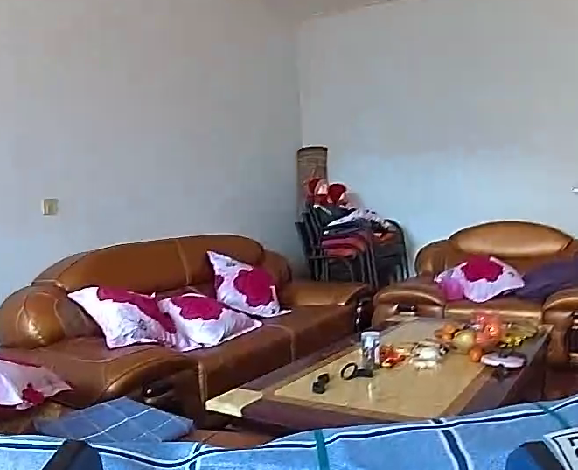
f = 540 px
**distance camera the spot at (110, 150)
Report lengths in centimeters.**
301.9 centimeters

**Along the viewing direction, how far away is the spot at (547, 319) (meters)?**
2.747 meters

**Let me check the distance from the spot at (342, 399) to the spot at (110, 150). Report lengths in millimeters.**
2195 millimeters

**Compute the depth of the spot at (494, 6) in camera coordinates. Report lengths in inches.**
154.4 inches

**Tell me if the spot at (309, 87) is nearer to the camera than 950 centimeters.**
Yes

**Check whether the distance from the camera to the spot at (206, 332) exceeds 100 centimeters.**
Yes

